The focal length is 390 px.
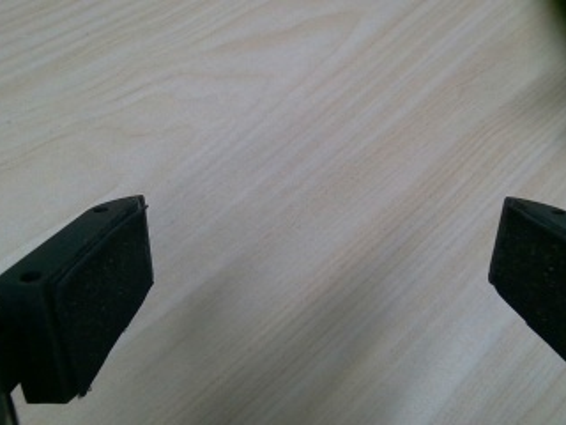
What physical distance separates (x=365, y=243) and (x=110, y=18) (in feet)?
0.451

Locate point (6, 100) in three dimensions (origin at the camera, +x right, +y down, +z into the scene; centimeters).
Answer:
(-10.1, -4.1, 14.2)

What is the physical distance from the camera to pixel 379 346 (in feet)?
0.405

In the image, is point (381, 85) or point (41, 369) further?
point (381, 85)

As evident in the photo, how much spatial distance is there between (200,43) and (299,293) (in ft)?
0.358

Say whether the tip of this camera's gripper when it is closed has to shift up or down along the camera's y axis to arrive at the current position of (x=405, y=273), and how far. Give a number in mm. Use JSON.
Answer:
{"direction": "down", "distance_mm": 19}

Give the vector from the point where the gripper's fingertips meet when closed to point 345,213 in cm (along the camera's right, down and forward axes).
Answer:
(1.0, -0.2, 2.8)

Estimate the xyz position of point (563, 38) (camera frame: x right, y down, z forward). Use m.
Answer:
(0.136, -0.085, 0.181)

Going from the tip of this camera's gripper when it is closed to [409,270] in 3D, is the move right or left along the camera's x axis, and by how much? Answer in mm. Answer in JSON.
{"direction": "right", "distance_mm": 31}

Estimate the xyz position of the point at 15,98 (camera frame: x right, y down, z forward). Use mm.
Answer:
(-98, -42, 143)

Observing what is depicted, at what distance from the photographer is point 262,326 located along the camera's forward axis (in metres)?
0.122

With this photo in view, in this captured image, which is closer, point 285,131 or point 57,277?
point 57,277

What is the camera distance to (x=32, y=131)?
139 mm

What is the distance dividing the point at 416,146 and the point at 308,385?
98 mm

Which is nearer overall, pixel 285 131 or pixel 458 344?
pixel 458 344

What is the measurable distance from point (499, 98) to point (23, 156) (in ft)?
0.622

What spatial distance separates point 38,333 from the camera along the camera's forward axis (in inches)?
2.46

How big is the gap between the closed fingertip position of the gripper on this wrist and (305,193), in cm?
3.1

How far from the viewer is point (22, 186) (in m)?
0.131

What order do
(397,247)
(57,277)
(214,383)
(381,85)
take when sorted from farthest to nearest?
(381,85) → (397,247) → (214,383) → (57,277)

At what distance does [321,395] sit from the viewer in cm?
11.7

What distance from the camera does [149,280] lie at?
96mm

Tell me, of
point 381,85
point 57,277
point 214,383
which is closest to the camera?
point 57,277

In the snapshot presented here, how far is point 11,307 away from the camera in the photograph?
0.201 ft

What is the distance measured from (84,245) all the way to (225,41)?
0.390ft

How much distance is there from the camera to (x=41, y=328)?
62 millimetres

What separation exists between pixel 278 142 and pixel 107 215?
0.077 meters
